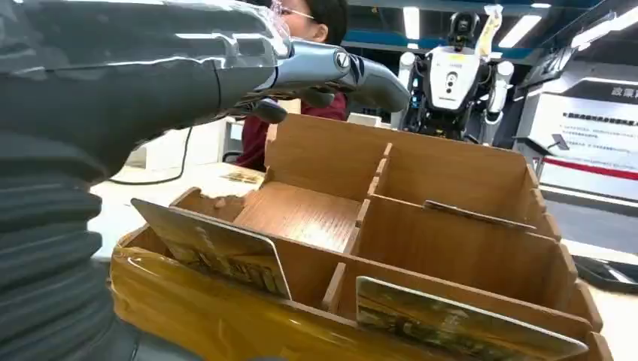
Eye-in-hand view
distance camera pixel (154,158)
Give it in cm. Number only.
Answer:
62.8
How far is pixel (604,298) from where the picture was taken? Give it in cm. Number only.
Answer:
40.3
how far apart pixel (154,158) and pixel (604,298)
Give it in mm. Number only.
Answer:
734
